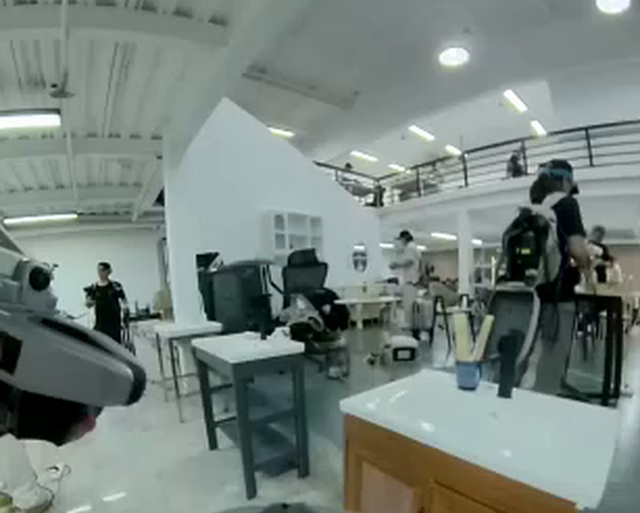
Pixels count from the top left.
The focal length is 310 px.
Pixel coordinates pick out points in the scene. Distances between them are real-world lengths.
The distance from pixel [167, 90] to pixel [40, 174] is 252 cm.
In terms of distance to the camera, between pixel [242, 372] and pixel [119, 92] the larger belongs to pixel [119, 92].
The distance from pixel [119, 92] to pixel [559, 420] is 348 cm.
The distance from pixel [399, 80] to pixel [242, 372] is 730 cm.
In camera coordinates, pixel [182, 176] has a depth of 328 cm.
